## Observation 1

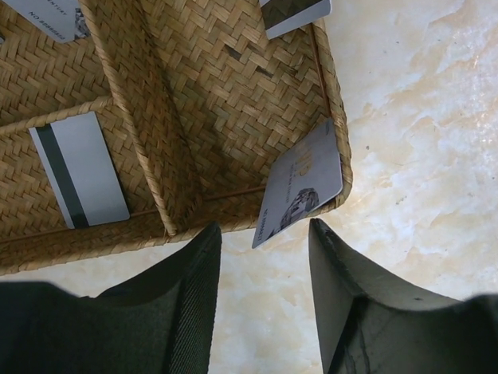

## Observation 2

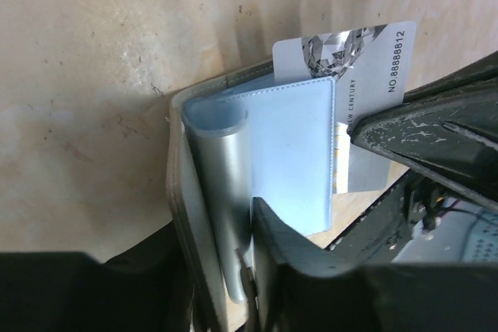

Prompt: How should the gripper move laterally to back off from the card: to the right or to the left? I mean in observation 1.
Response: right

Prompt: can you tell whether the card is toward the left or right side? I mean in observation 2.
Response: right

